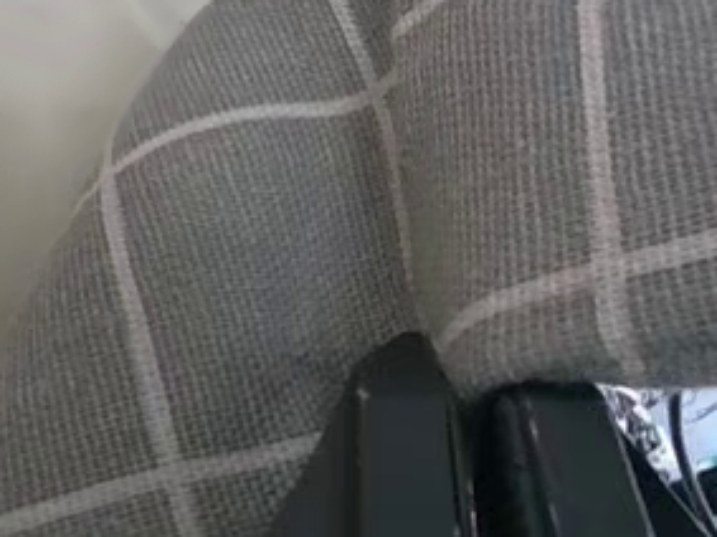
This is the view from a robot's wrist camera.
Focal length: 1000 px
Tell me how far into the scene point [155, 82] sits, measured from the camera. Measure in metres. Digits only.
0.126

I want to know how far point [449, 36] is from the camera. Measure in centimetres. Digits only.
10.8

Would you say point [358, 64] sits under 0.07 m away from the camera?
No.

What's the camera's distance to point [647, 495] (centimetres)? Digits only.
7.5

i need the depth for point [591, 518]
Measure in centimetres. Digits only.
6.5

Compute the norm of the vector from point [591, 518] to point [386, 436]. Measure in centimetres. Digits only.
1.5

